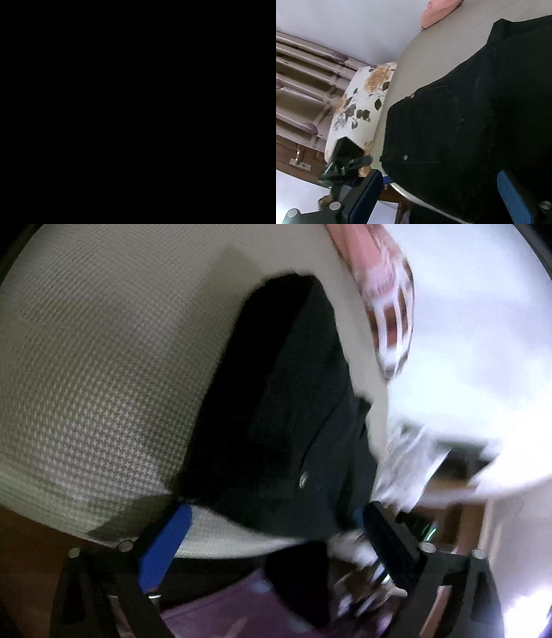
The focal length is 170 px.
The camera is separated from the floral pillow near (361,104) by eighty-four centimetres.
A string stretched from the back pocket near (430,126) to the floral pillow near (361,104) would measure sixty-five centimetres.
From the camera's viewpoint, the farther of the surface at (334,180) and the surface at (483,212) is the surface at (334,180).
